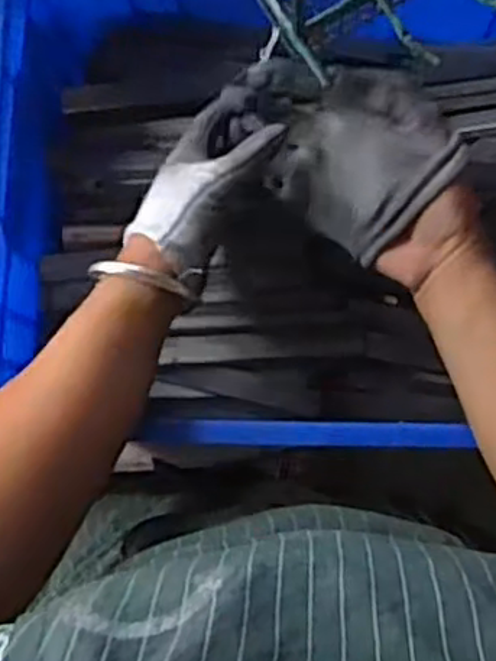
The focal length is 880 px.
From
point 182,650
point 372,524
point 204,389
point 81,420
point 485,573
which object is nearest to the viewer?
point 182,650

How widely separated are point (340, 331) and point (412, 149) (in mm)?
168

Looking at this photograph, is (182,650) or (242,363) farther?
(242,363)

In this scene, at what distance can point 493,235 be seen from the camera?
25.53 inches

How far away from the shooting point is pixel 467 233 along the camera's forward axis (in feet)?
1.615

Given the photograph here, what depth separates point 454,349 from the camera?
495mm

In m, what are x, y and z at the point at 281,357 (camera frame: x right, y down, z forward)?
(0.025, 0.019, 0.621)

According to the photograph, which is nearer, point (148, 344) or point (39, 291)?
point (148, 344)

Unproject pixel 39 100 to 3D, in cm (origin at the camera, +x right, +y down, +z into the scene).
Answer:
(-14.2, -16.0, 63.0)

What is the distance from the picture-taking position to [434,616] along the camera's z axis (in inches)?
12.00

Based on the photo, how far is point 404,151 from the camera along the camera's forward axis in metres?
0.503

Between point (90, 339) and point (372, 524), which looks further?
point (90, 339)

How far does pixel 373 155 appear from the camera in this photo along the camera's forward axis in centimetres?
52.3

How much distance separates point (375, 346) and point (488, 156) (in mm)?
169

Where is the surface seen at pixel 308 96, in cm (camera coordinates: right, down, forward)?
(3.8, -14.3, 53.1)

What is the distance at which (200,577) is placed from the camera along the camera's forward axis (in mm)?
340

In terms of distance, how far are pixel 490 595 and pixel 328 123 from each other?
1.058 ft

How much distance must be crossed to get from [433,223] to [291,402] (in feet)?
0.579

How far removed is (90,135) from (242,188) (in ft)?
0.413

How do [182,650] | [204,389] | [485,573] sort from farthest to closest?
[204,389]
[485,573]
[182,650]

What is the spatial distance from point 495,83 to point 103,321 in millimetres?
362

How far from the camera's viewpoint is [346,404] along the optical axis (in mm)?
618

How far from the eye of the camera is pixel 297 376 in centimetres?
62.1
